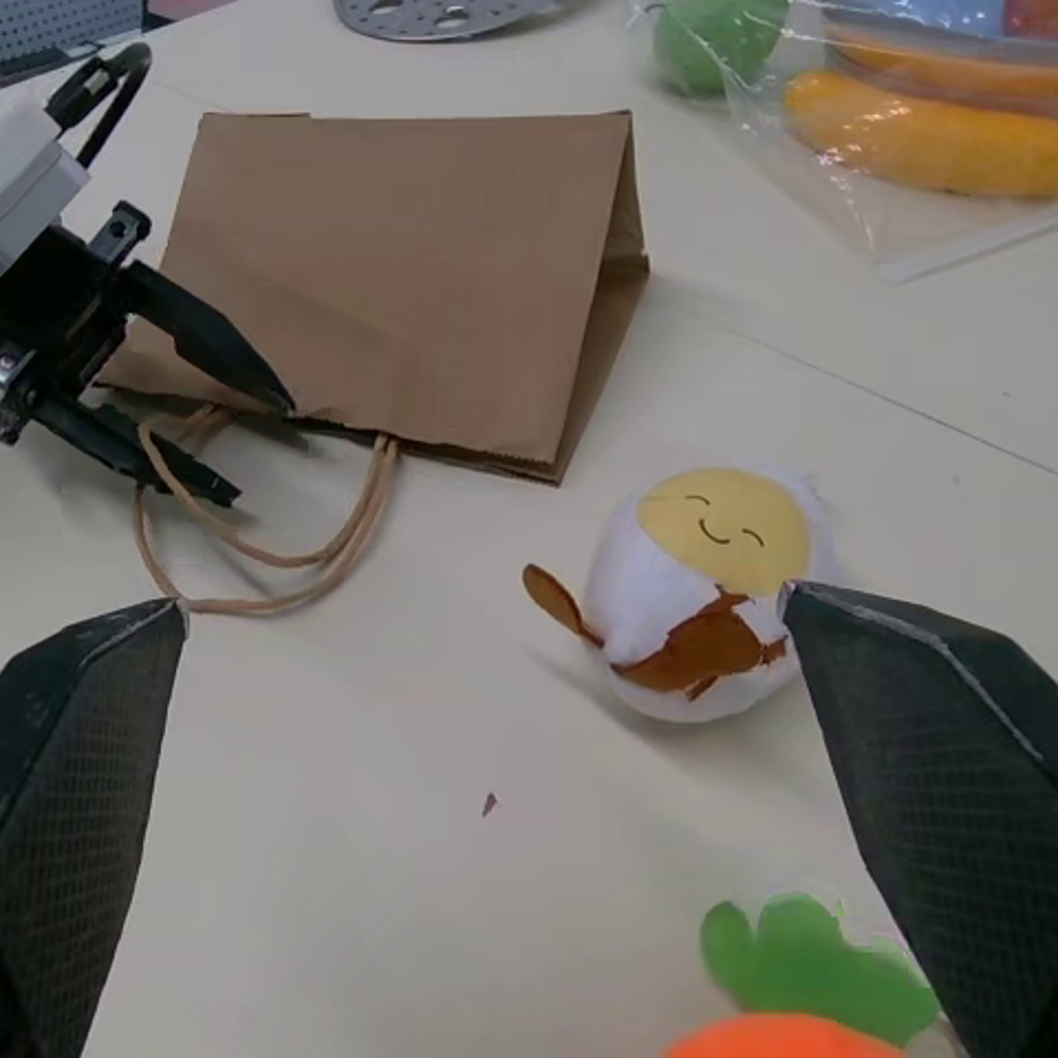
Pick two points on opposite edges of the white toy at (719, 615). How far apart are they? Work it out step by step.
True span ≈ 6.1 cm
Opposite edges: (638, 493), (770, 692)
Span in pixels = √((770 − 638)² + (692 − 493)²) = 239 px
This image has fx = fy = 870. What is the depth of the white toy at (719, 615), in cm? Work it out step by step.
Distance = focal length × true span / span in pixels = 870 × 6.1 / 239 = 22.2 cm
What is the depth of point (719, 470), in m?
0.24
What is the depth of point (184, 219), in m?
0.38
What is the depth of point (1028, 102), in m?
0.39
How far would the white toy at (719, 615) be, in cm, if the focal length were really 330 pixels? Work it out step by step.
Distance = focal length × true span / span in pixels = 330 × 6.1 / 239 = 8.4 cm
